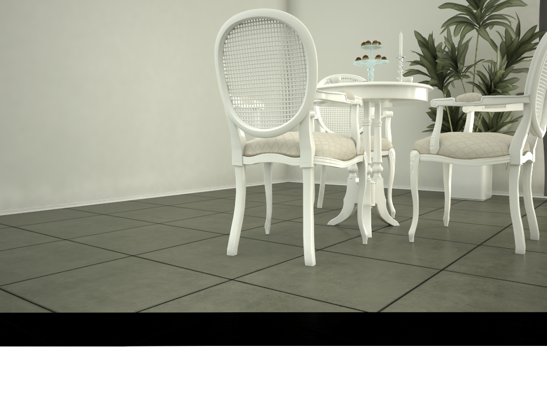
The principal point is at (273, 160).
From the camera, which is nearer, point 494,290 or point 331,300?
point 331,300

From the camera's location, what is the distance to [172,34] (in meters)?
4.57

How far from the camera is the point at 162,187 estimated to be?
14.8 ft

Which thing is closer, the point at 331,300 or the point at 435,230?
the point at 331,300

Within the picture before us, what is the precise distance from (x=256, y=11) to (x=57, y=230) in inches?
71.0

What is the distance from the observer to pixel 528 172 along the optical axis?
248cm

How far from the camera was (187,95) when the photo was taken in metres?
4.73

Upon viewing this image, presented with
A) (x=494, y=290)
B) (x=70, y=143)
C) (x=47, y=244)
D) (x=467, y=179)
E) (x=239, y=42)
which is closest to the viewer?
(x=494, y=290)

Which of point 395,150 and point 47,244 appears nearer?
point 47,244

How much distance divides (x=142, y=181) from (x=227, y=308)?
3053 millimetres

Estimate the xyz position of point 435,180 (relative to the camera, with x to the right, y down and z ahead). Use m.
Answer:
(1.70, 0.21, 4.95)

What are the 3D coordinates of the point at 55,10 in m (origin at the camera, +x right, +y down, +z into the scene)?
(-1.68, -1.16, 3.65)

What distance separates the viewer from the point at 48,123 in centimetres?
362

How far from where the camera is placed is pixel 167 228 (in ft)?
9.27

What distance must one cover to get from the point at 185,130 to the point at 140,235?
7.29 feet

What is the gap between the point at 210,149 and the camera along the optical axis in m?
5.00

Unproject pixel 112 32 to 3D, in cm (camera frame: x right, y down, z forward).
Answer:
(-138, -110, 404)

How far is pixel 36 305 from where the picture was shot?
1.50m

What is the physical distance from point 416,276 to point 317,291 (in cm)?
44

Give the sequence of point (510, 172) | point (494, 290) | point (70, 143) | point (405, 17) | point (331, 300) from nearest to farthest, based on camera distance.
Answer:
point (331, 300) < point (494, 290) < point (510, 172) < point (70, 143) < point (405, 17)

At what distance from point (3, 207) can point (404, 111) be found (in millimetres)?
3890

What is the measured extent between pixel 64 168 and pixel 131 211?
28.0 inches

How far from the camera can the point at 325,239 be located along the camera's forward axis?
8.20 ft
